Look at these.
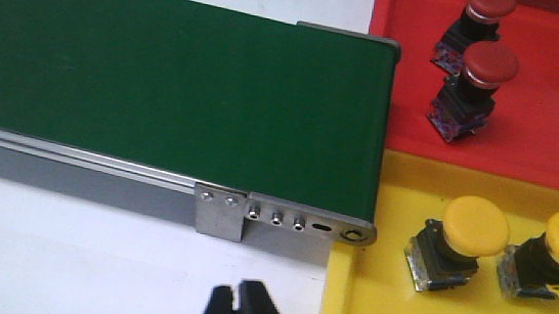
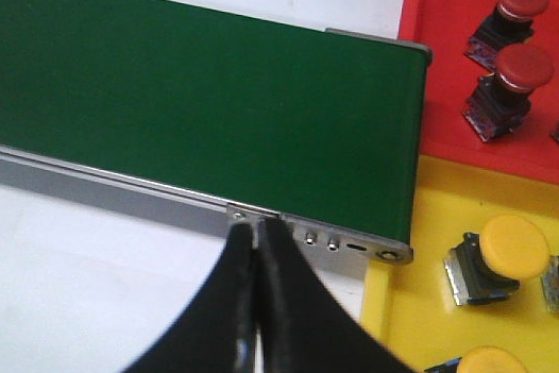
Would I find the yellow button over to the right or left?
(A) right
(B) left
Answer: (A)
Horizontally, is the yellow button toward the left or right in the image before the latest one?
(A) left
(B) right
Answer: (B)
